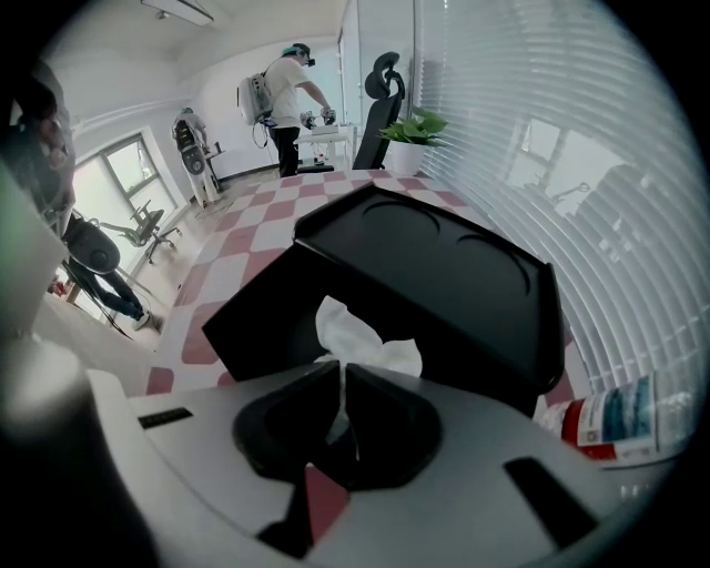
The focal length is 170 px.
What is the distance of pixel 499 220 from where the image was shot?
308mm

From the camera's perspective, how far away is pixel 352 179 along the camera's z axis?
0.446 metres

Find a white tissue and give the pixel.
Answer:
(366, 346)

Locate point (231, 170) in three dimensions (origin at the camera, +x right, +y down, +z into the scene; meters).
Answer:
(-2.498, -2.408, 2.777)

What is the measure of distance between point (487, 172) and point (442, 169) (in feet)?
0.677

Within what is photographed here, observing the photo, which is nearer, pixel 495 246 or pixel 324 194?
pixel 495 246

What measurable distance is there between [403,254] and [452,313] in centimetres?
6.2

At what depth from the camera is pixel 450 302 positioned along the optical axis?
0.108m

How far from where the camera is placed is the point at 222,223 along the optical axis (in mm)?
325

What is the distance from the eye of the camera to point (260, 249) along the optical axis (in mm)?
258

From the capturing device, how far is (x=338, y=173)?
18.92 inches

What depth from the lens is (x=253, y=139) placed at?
7.949ft

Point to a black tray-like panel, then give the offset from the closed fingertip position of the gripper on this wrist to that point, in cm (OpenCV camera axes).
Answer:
(444, 266), offset (8.8, -6.6, 2.3)

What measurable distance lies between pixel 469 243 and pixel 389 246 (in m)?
0.088

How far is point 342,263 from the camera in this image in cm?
13.2

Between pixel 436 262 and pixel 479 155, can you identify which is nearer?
pixel 436 262

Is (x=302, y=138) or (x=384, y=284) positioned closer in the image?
(x=384, y=284)

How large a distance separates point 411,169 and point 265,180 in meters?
3.154

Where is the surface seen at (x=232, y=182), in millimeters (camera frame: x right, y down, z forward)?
(-2432, -2109, 2824)
